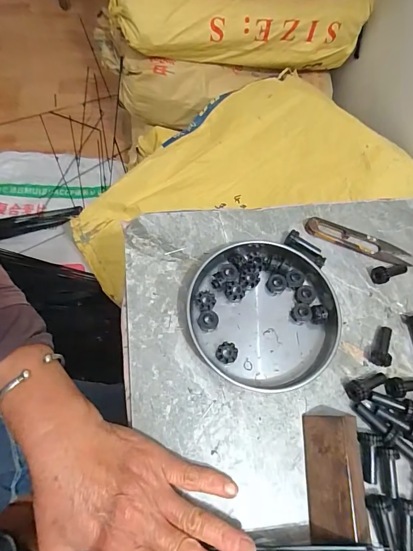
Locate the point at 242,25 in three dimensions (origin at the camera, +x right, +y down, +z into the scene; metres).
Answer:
(0.088, -0.599, 0.836)

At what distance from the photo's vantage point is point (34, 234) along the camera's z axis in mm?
1280

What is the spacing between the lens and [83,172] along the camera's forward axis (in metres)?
1.423

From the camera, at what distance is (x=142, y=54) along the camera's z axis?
0.890 meters

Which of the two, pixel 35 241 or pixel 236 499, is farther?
pixel 35 241

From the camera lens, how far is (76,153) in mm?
1508

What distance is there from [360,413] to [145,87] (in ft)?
3.055

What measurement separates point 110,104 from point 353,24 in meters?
1.082

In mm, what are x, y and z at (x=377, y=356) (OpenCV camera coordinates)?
(160, 76, 334)

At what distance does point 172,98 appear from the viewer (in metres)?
0.947

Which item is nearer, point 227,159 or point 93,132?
point 227,159

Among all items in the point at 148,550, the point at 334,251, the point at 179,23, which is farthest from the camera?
the point at 179,23

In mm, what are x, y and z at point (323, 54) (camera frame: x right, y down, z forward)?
(317, -596, 941)

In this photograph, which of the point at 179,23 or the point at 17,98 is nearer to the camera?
the point at 179,23

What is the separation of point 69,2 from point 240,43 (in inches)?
70.59

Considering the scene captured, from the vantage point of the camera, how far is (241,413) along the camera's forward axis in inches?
12.44

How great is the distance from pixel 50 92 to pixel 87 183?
1.890 feet

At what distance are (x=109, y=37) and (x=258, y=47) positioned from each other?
15.53 inches

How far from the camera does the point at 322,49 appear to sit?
0.924 metres

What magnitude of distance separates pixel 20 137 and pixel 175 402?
157.6 cm

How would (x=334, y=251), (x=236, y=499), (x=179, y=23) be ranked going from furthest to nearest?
(x=179, y=23) > (x=334, y=251) > (x=236, y=499)

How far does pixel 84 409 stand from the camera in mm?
283

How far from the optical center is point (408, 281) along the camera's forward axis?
0.385m
